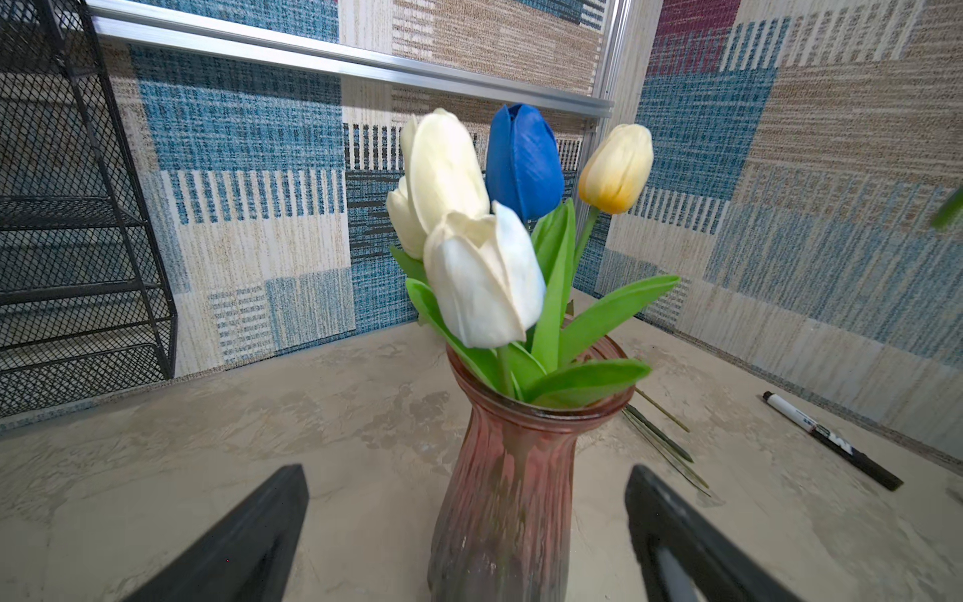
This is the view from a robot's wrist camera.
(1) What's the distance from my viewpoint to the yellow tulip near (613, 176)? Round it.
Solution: ~18cm
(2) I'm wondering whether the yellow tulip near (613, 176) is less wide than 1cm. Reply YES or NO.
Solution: NO
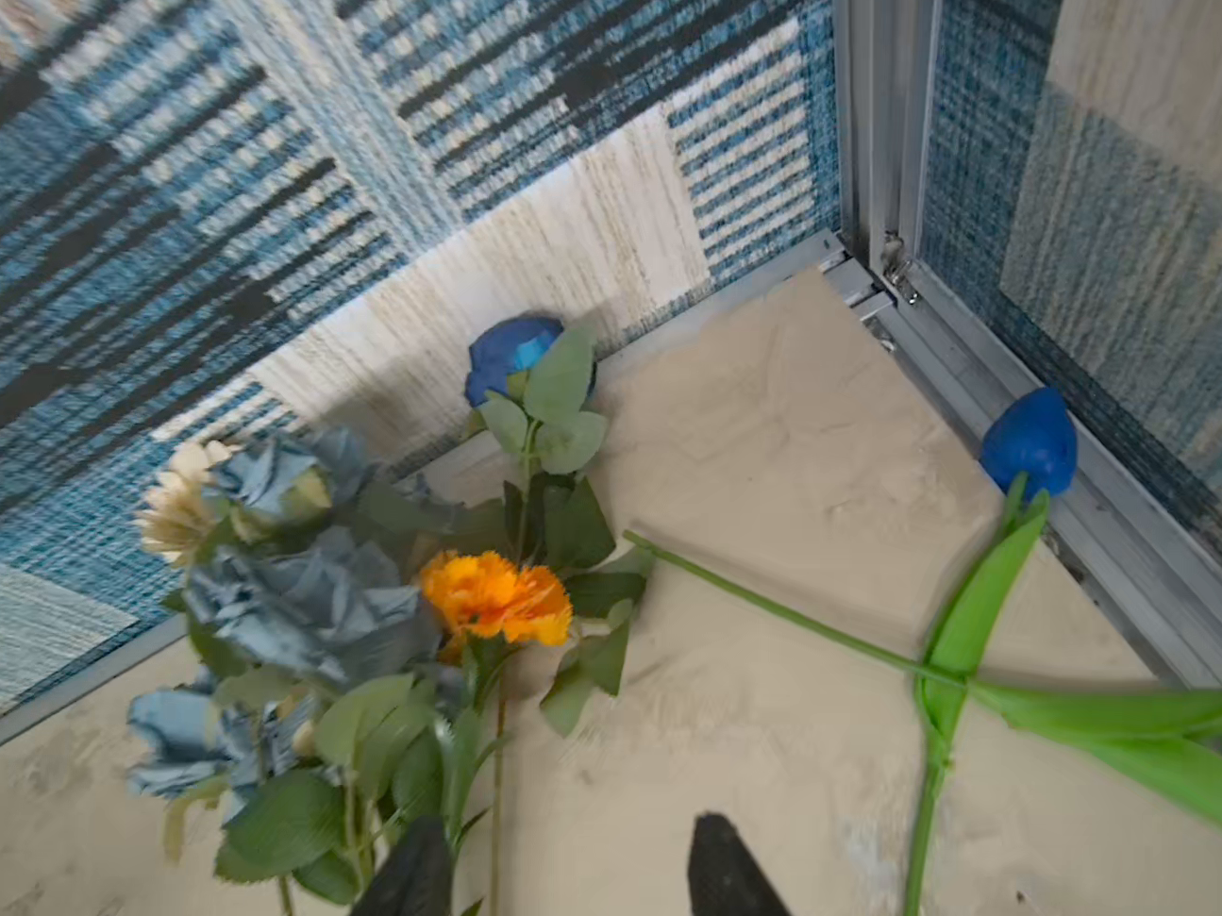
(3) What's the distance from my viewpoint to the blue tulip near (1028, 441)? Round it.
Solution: ~27cm
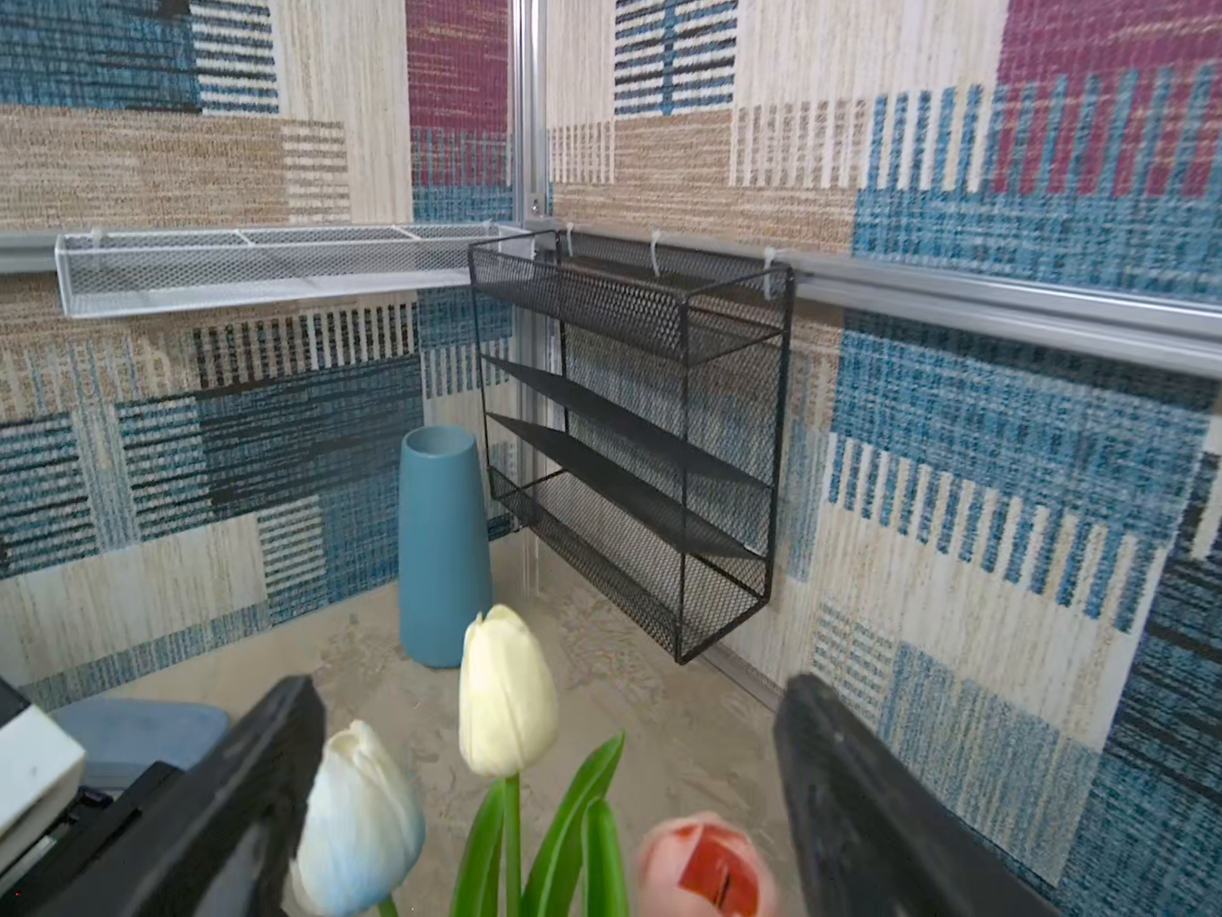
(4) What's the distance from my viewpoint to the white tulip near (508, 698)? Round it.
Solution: ~19cm
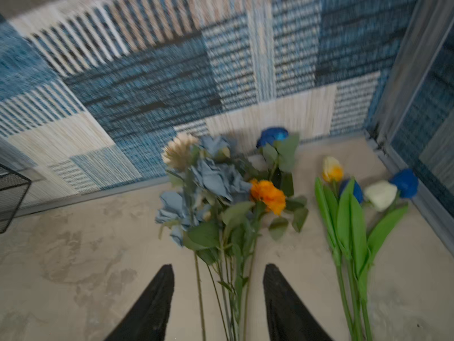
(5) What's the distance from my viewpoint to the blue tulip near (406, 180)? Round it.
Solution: ~29cm
